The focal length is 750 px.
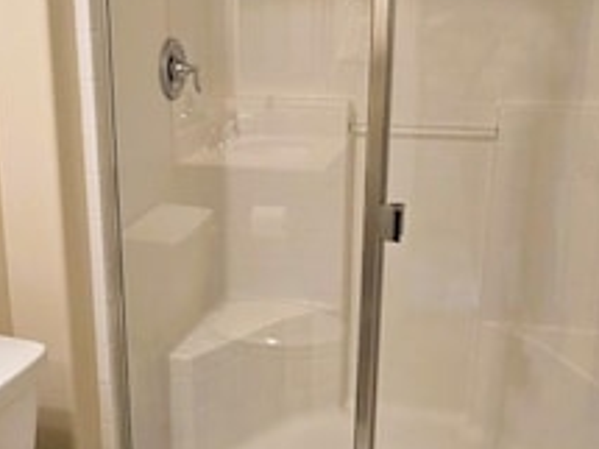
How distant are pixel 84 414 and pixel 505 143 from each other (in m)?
1.43

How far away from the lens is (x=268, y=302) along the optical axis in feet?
7.95

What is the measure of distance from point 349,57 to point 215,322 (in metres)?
0.92

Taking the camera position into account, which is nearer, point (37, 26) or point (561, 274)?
point (37, 26)

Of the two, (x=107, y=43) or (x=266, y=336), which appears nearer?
(x=107, y=43)

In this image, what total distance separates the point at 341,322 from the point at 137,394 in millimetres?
659

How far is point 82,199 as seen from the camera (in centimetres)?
181

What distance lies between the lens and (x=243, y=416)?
7.35 feet

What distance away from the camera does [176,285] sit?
7.23 ft

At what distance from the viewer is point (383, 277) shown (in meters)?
2.15

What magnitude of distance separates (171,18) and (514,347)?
143 centimetres

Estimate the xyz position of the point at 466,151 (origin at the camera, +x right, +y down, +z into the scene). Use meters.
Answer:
(0.50, -0.22, 2.30)

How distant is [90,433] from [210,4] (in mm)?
1312

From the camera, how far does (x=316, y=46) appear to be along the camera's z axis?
90.7 inches

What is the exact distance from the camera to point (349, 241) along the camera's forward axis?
2.34 metres

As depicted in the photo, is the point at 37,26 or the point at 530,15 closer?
the point at 37,26

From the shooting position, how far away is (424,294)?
2364 mm

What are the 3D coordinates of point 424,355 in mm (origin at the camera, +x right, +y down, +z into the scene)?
(386, 409, 2364)

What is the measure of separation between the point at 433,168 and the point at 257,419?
36.7 inches

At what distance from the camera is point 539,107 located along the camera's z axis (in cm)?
226

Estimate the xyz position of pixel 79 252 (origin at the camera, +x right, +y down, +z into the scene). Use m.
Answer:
(-0.54, 0.07, 1.81)
